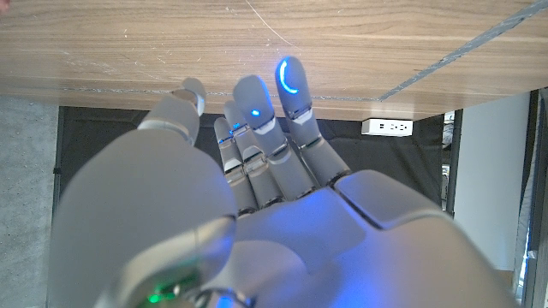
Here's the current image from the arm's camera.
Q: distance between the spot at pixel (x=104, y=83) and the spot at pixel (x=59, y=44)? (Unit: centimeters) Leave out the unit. 19.7
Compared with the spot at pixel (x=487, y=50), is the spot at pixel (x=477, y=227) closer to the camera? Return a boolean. False
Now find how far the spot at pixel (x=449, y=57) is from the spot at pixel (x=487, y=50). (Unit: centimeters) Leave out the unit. 3.4
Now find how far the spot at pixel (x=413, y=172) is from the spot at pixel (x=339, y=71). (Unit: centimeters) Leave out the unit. 56.3
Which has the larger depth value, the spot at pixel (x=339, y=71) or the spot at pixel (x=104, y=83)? spot at pixel (x=104, y=83)
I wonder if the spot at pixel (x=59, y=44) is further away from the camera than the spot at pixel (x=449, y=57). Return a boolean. True
